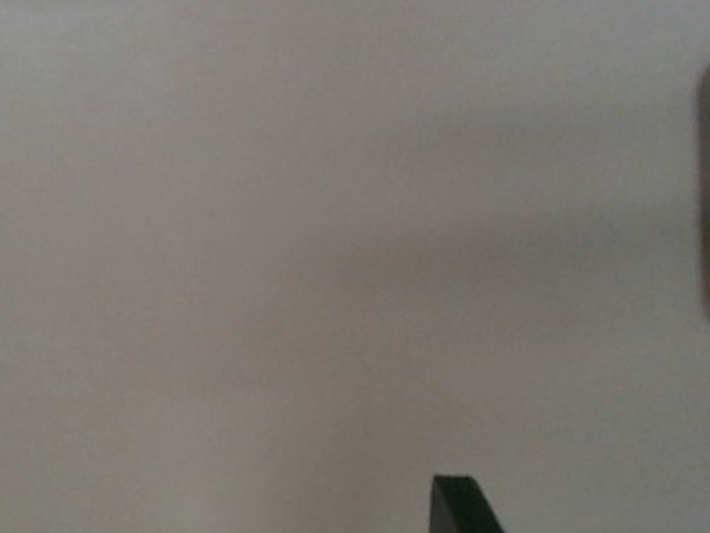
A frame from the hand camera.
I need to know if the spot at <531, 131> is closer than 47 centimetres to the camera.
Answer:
Nope.
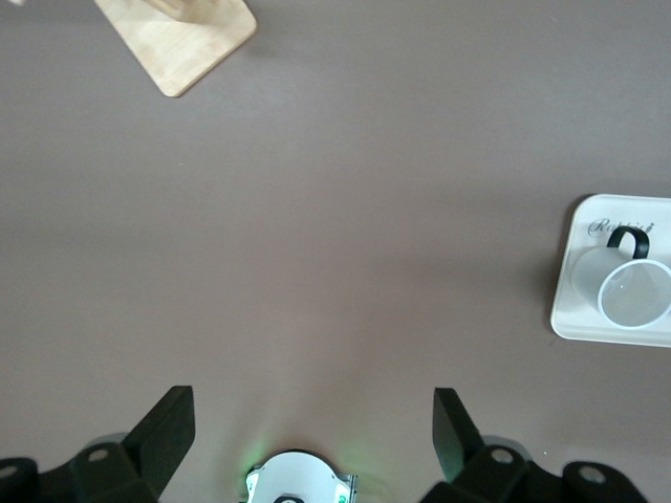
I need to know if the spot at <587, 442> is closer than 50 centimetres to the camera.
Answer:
Nope.
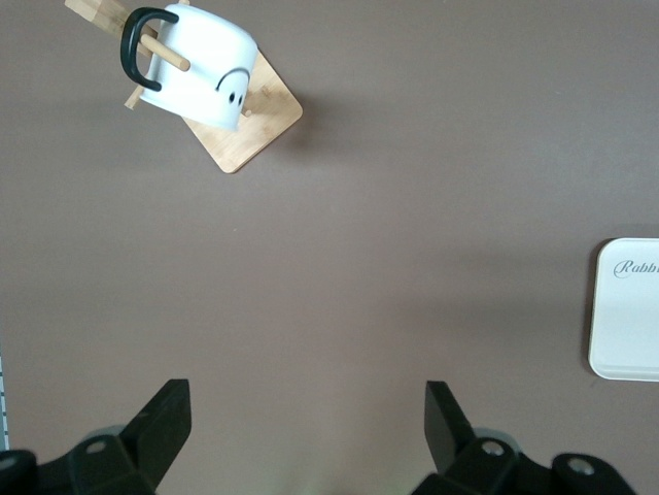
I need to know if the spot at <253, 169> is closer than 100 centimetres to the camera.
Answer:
Yep.
